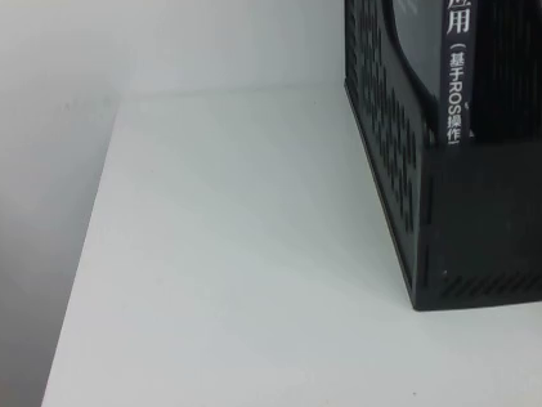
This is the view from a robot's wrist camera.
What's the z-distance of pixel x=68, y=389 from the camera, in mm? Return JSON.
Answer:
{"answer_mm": 371}
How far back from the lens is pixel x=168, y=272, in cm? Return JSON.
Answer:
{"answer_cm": 44.4}
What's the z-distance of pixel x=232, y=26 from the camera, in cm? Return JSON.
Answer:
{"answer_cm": 61.8}
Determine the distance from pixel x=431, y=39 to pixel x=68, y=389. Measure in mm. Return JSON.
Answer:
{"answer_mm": 233}
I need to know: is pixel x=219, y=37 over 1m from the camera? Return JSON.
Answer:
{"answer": false}
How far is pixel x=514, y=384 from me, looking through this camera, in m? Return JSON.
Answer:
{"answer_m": 0.349}
